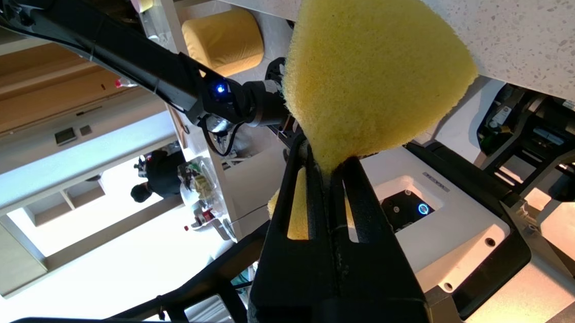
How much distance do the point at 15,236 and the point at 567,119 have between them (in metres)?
4.143

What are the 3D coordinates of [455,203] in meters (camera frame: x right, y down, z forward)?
(0.211, 0.052, 0.413)

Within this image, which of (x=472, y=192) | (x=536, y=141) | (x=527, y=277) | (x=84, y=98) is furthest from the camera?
(x=84, y=98)

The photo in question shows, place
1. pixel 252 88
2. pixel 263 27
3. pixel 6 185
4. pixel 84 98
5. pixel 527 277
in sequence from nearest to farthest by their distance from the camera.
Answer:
1. pixel 527 277
2. pixel 252 88
3. pixel 263 27
4. pixel 6 185
5. pixel 84 98

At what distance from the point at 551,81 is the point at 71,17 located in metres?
0.592

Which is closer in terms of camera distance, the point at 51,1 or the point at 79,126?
the point at 51,1

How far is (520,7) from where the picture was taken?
268 millimetres

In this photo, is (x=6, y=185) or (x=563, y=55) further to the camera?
(x=6, y=185)

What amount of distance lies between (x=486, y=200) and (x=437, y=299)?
157 mm

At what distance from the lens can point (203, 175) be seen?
1.756 m

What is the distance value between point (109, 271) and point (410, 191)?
3.806 metres

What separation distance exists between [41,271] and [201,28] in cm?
307.4

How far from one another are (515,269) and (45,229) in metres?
4.552

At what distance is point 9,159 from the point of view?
290.2 cm

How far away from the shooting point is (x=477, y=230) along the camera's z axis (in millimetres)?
378

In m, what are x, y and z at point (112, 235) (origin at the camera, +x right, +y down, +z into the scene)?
(-1.963, 0.830, 3.710)

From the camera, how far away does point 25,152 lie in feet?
9.719

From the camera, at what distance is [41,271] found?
11.172 feet

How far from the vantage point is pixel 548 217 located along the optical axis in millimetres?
945

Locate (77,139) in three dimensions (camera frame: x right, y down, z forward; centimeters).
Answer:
(-198.5, -21.1, 310.5)

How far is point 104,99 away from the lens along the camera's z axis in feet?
11.413

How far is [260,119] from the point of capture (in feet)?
1.984

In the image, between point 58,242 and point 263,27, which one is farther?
point 58,242
